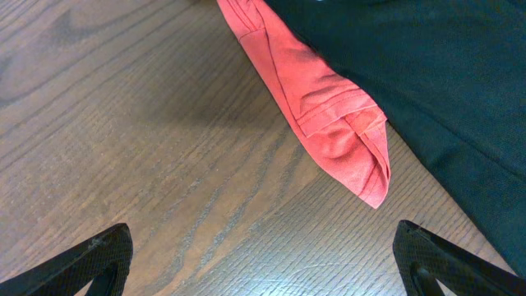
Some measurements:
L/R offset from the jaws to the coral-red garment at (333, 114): Right: 6 cm.
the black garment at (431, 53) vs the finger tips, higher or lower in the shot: Higher.
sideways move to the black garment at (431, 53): Right: 15 cm.
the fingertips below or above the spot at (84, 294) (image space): Above.
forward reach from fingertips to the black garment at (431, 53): 17 cm.
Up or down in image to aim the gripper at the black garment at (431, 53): Up.
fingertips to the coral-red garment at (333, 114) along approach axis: 13 cm.
